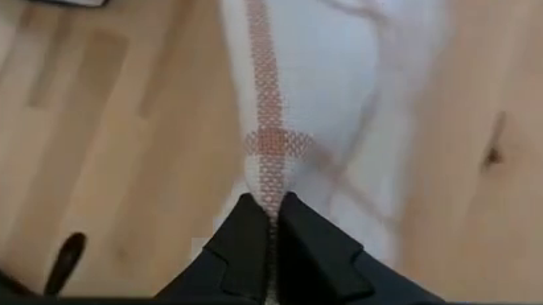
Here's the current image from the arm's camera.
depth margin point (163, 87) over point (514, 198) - 66 mm
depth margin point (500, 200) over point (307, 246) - 181 mm
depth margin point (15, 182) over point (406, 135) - 70 mm
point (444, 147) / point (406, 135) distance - 22 mm
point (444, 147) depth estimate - 268 mm
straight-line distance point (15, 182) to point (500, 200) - 357 mm
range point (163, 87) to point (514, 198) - 239 mm
